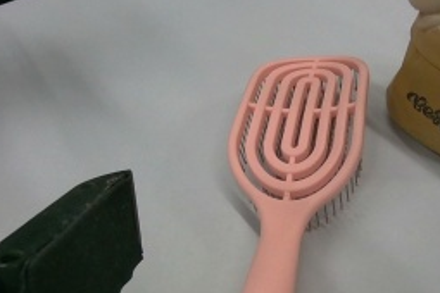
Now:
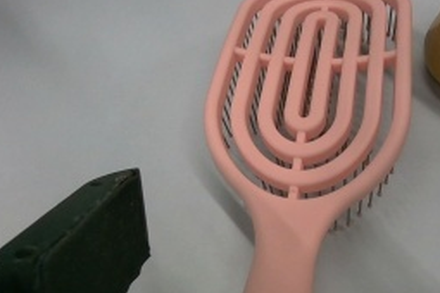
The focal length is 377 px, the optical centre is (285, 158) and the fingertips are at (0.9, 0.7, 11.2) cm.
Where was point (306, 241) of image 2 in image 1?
[295, 229]
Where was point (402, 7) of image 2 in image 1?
[362, 73]
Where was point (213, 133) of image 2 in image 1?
[233, 157]
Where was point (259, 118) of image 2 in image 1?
[264, 148]
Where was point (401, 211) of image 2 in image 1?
[367, 214]
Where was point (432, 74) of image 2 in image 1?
[391, 118]
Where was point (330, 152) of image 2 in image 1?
[311, 169]
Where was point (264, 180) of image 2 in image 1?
[267, 189]
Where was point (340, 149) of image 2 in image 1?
[318, 166]
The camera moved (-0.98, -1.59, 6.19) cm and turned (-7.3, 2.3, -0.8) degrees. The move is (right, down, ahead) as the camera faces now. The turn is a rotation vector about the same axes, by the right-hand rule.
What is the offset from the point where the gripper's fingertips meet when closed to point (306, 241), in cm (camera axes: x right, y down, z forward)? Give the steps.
Match in image 1: (295, 229)
Lens distortion: small
Corrected for the turn = (295, 229) rotated by (7.3, -2.3, 0.8) degrees = (279, 180)
Parallax in y = 180 − 241 = -61 px
Pixels from centre = 180 − 158 = 22 px
Depth = (focal length × move down − pixels from centre × move ahead) / parallax = (377 × (-1.59) − 22 × 6.19) / (-61) = (-599.43 − 136.18) / (-61) = -735.61 / (-61) = 12.1 cm
Right of the camera = (x − centre x) × depth / focal length = (306 − 285) × 12.1 / 377 = 0.7 cm
Down from the camera = (y − centre y) × depth / focal length = (241 − 158) × 12.1 / 377 = 2.7 cm
Offset = (right, down, depth) − fingertips = (0.7, 2.7, 12.1) − (0.9, 0.7, 11.2) = (-0.2, 2.0, 0.9) cm
Between the fingers? no
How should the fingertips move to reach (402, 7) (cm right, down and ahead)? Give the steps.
Match in image 1: (362, 73)
Lens distortion: small
Corrected for the turn = (362, 73) rotated by (7.3, -2.3, 0.8) degrees = (350, 23)
Parallax in x = 350 − 402 = -52 px
Pixels from centre = 350 − 285 = 65 px
Depth = (focal length × move right − pixels from centre × move ahead) / parallax = (377 × (-0.98) − 65 × 6.19) / (-52) = (-369.46 − 402.35) / (-52) = -771.81 / (-52) = 14.8 cm
Right of the camera = (x − centre x) × depth / focal length = (402 − 285) × 14.8 / 377 = 4.6 cm
Down from the camera = (y − centre y) × depth / focal length = (7 − 158) × 14.8 / 377 = -5.9 cm
Offset = (right, down, depth) − fingertips = (4.6, -5.9, 14.8) − (0.9, 0.7, 11.2) = (3.7, -6.6, 3.6) cm
Between the fingers? no
